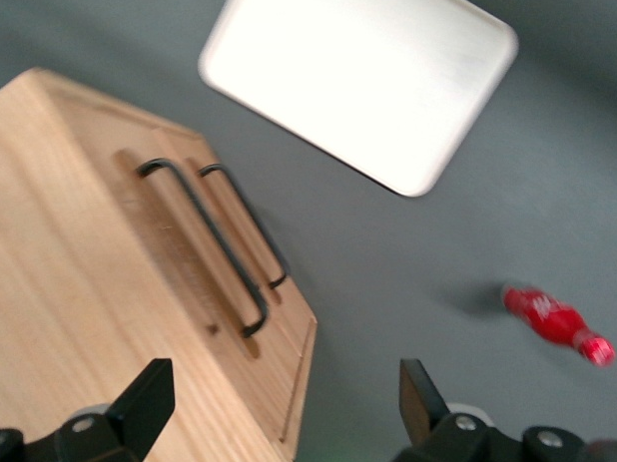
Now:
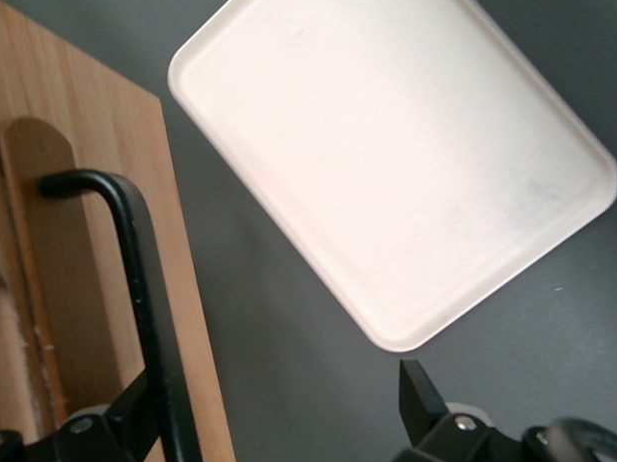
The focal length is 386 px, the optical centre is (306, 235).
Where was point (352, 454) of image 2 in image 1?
[409, 275]
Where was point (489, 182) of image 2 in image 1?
[436, 64]
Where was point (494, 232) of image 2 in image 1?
[450, 96]
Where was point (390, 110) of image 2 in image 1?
[358, 40]
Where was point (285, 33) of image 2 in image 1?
[270, 12]
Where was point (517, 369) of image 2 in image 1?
[493, 178]
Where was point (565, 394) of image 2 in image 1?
[527, 182]
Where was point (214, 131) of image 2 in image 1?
[244, 95]
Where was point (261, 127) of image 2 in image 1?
[275, 81]
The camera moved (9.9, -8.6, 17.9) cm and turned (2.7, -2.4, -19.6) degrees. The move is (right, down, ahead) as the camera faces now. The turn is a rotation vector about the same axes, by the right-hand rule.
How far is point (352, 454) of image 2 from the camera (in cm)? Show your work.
Same point in image 1: (409, 275)
Lens distortion: small
Corrected for the turn = (409, 275) rotated by (-2.7, 2.4, 19.6) degrees = (404, 329)
Disparity in y = 329 - 454 = -125 px
Pixels from centre = 329 - 235 = 94 px
Depth = (focal length · move down - pixels from centre · move ahead) / disparity = (386 · (-8.6) - 94 · 17.9) / (-125) = (-3319.6 - 1682.6) / (-125) = -5002.2 / (-125) = 40.0 cm
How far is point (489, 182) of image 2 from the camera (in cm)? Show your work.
Same point in image 1: (436, 64)
Lens distortion: small
Corrected for the turn = (436, 64) rotated by (-2.7, 2.4, 19.6) degrees = (499, 138)
Disparity in y = 138 - 182 = -44 px
Pixels from centre = 138 - 235 = -97 px
Depth = (focal length · move down - pixels from centre · move ahead) / disparity = (386 · (-8.6) - (-97) · 17.9) / (-44) = (-3319.6 - (-1736.3)) / (-44) = -1583.3 / (-44) = 36.0 cm
